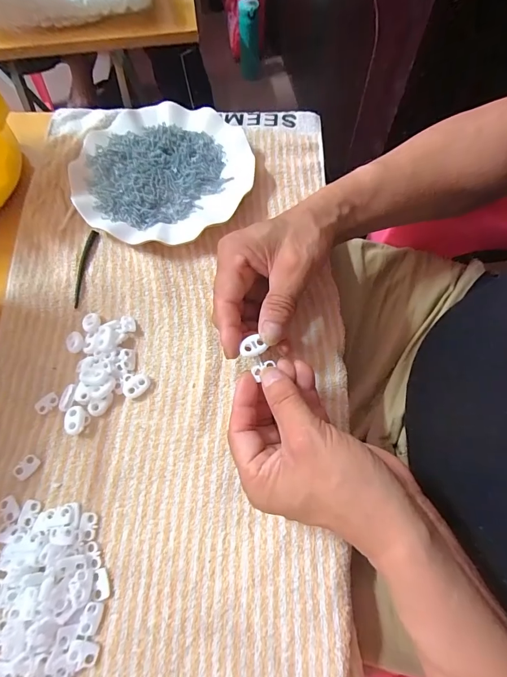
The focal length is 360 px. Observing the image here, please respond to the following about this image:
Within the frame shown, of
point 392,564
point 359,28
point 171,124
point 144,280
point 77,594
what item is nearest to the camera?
point 392,564

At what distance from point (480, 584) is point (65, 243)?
41.6 cm

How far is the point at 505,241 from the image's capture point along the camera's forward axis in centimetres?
40.2

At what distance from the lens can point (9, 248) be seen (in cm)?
37.5

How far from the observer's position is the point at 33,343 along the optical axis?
31.7 centimetres

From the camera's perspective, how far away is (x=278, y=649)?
232 mm

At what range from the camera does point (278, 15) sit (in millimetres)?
1187

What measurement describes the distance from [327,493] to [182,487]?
0.403ft

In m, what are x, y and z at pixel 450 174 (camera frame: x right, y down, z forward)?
(0.169, -0.140, 0.310)

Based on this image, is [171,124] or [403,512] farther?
[171,124]

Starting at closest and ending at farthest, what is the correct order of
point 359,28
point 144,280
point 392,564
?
point 392,564 → point 144,280 → point 359,28

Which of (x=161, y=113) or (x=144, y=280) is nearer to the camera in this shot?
(x=144, y=280)

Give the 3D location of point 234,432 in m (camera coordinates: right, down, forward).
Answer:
(-0.013, 0.064, 0.245)

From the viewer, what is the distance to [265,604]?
0.24 metres

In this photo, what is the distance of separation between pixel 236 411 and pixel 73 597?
0.16 metres

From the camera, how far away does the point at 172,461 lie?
0.28 meters

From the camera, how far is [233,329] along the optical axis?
0.852 ft

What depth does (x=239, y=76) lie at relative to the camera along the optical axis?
123.5 centimetres

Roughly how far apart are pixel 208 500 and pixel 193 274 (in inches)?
7.74

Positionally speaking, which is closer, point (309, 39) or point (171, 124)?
point (171, 124)

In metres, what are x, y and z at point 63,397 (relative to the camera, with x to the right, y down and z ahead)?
(-0.151, 0.047, 0.287)

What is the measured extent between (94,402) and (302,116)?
0.39 m
